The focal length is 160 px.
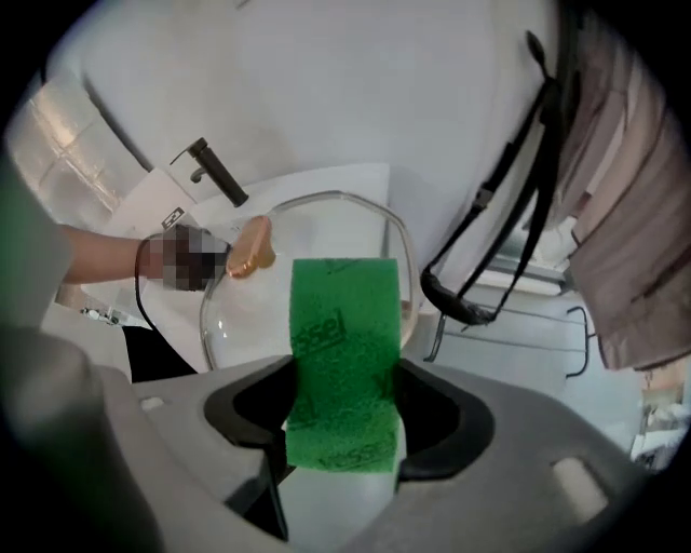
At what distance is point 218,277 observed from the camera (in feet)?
0.76

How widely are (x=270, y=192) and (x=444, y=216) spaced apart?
0.39 metres

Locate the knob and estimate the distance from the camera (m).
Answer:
[254,247], 0.129 m

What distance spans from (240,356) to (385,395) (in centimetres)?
18.4

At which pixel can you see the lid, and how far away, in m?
(243, 313), 0.197 m

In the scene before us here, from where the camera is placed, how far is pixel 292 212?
263 mm

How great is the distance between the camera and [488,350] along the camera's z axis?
1.806 ft

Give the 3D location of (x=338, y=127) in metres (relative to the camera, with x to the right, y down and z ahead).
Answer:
(-0.014, -0.249, 0.220)

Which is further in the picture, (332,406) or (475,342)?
(475,342)

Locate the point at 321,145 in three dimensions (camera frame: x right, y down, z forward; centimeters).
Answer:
(-4.8, -24.3, 25.6)

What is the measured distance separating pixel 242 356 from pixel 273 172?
383 millimetres

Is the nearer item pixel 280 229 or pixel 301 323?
pixel 301 323

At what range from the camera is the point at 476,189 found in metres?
0.23

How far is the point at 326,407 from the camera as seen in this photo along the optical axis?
80 mm

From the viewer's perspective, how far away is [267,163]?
1.020 feet

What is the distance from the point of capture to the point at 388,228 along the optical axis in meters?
0.19

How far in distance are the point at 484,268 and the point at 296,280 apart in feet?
1.47

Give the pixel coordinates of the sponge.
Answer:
[339,356]

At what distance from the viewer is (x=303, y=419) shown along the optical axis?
0.252ft

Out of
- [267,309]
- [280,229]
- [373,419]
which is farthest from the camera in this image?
[280,229]
